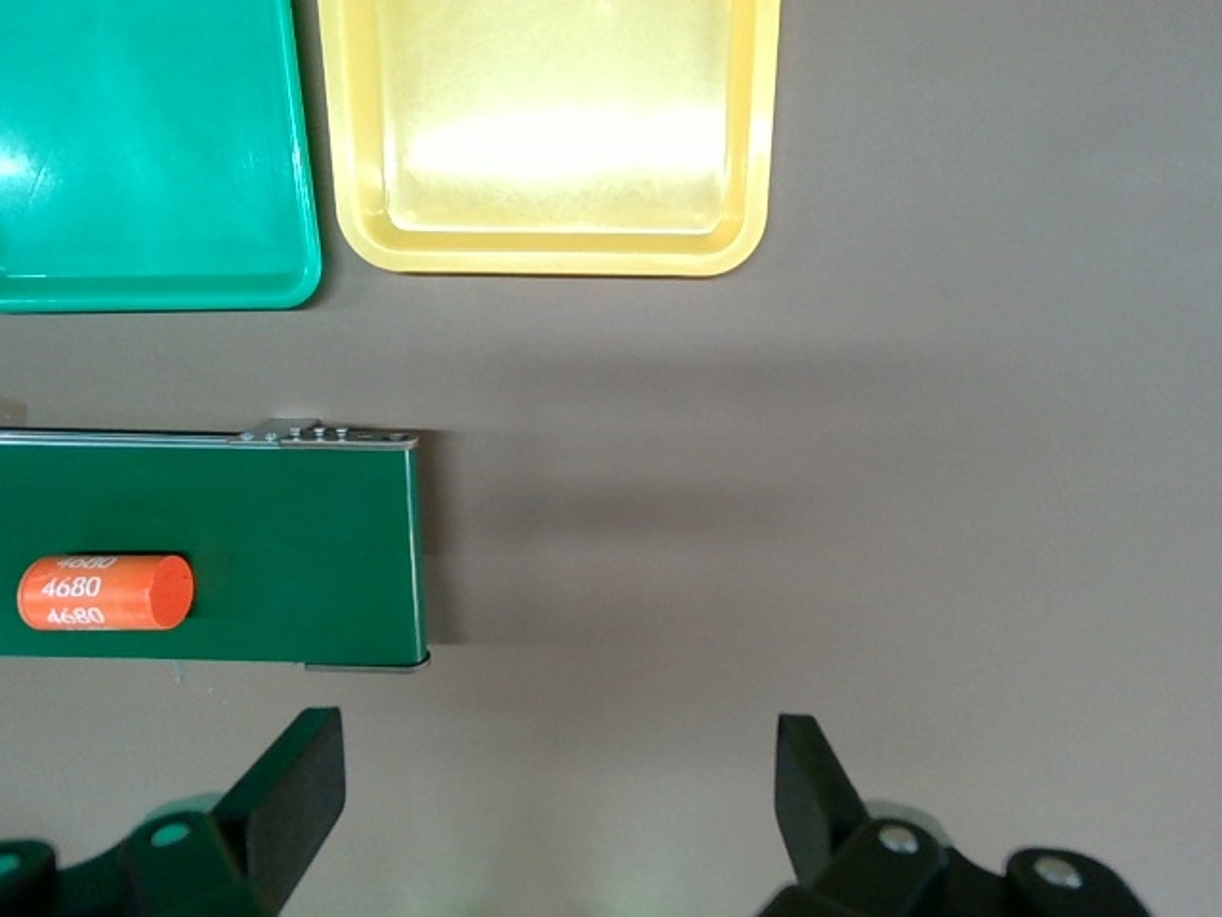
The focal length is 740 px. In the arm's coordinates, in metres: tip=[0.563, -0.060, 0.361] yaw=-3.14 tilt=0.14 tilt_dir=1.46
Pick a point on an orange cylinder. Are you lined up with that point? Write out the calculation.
Orange cylinder: at (73, 591)
Going straight down, the gripper lands at: (602, 417)
Gap right in the picture: about -0.315 m
Gap up in the picture: about -0.082 m
Picture right, in the arm's axes = (cos(yaw), sin(yaw)) = (cos(-3.14), sin(-3.14)) = (-1.000, -0.002)
Picture up, in the arm's axes = (-sin(yaw), cos(yaw)) = (0.002, -1.000)
Move = gap right * picture right + gap up * picture up = -0.315 * (-1.000, -0.002) + (-0.082) * (0.002, -1.000) = (0.315, 0.083) m
New position = tip + move = (0.563, -0.060) + (0.315, 0.083) = (0.878, 0.023) m
Distance to move = sqrt(0.315^2 + 0.083^2) = 0.326 m
Lined up (within 0.02 m)? 0.326 >= 0.02, so no
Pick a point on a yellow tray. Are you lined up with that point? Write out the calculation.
Yellow tray: at (516, 134)
Going straight down, the gripper lands at: (602, 417)
Gap right in the picture: about -0.052 m
Gap up in the picture: about 0.183 m
Picture right, in the arm's axes = (cos(yaw), sin(yaw)) = (cos(-3.14), sin(-3.14)) = (-1.000, -0.002)
Picture up, in the arm's axes = (-sin(yaw), cos(yaw)) = (0.002, -1.000)
Move = gap right * picture right + gap up * picture up = -0.052 * (-1.000, -0.002) + 0.183 * (0.002, -1.000) = (0.052, -0.183) m
New position = tip + move = (0.563, -0.060) + (0.052, -0.183) = (0.615, -0.243) m
Distance to move = sqrt(0.052^2 + (-0.183)^2) = 0.190 m
Lined up (within 0.02 m)? 0.190 >= 0.02, so no
